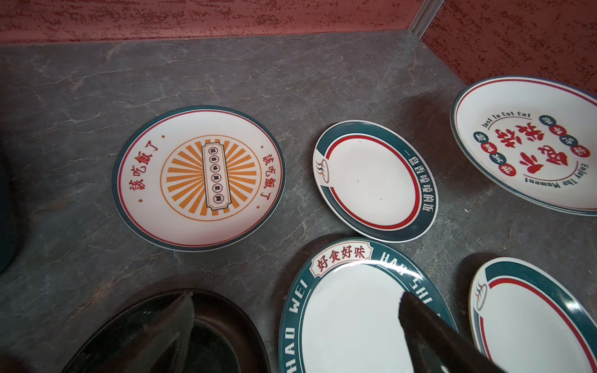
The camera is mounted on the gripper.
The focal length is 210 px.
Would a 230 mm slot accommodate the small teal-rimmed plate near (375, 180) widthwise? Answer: yes
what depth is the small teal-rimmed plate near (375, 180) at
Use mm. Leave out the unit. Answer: 299
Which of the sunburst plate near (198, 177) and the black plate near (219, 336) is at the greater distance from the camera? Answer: sunburst plate
